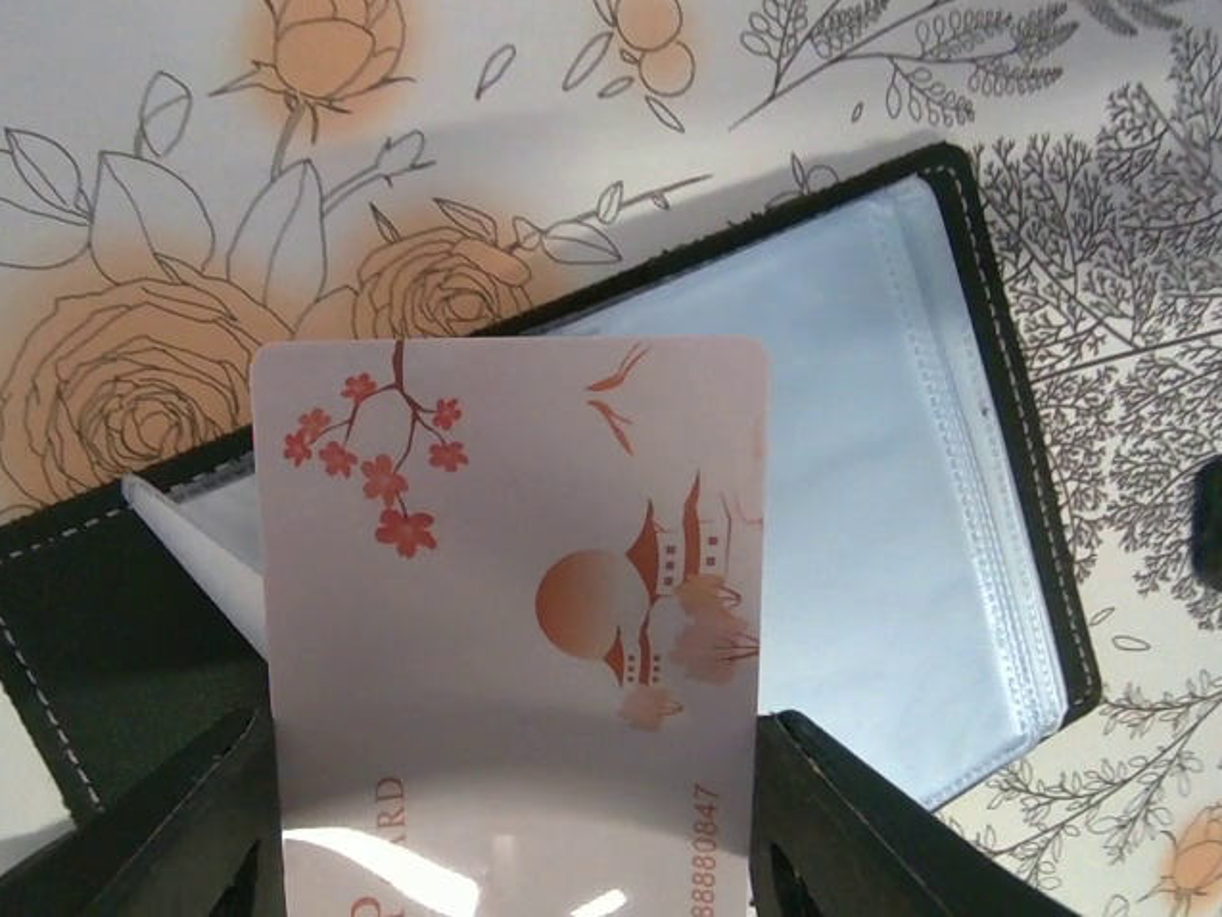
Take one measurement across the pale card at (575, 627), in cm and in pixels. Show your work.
Physical size: about 5.3 cm
Opposite edges: (269, 627), (758, 627)
Size in pixels = 758 - 269 = 489 px
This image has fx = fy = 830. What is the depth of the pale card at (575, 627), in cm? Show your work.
Distance from the camera = focal length * physical size / size in pixels = 830 * 5.3 / 489 = 9.0 cm
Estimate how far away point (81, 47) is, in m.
0.102
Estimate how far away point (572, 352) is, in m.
0.085
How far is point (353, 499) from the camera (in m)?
0.087
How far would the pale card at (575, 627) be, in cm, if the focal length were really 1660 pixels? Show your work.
Distance from the camera = focal length * physical size / size in pixels = 1660 * 5.3 / 489 = 18.0 cm
